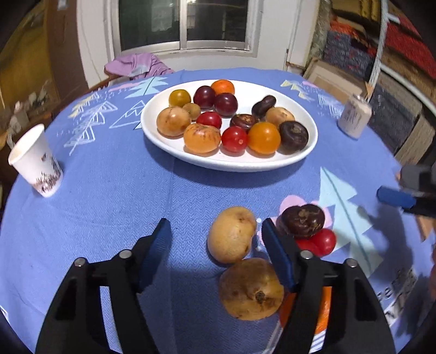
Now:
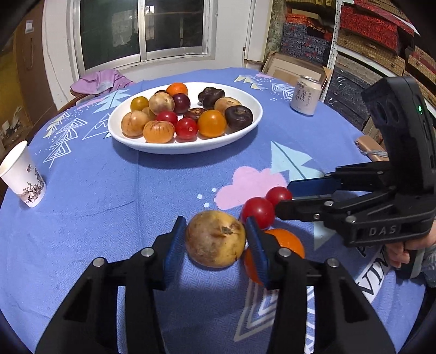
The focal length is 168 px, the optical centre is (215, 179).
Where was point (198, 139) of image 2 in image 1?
[246, 153]
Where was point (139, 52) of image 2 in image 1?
[179, 39]
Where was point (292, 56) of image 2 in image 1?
[334, 66]
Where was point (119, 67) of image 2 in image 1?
[157, 52]
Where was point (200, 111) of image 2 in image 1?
[251, 120]
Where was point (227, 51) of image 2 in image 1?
[269, 51]
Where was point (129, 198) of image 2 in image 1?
[159, 214]
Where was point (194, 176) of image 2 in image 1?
[238, 199]
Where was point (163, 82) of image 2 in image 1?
[205, 75]
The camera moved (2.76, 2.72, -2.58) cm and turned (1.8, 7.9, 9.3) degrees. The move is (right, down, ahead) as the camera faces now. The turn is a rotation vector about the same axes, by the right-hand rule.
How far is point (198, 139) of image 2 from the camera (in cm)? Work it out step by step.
Match in image 1: (246, 153)
Lens distortion: small
With the camera's turn undone = (246, 153) rotated by (-1.8, -7.9, -9.3) degrees = (218, 156)
Parallax in x = 218 − 198 = 20 px
Pixels from centre = 218 − 215 = 3 px
Depth = (focal length × move right − pixels from centre × move ahead) ÷ parallax = (168 × 2.76 − 3 × (-2.58)) ÷ 20 = (463.68 − (-7.74)) ÷ 20 = 471.42 ÷ 20 = 23.6 cm
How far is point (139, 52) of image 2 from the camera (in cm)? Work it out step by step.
Match in image 1: (179, 39)
Lens distortion: too large to triangulate
Depth by eye ≈ 97.0 cm
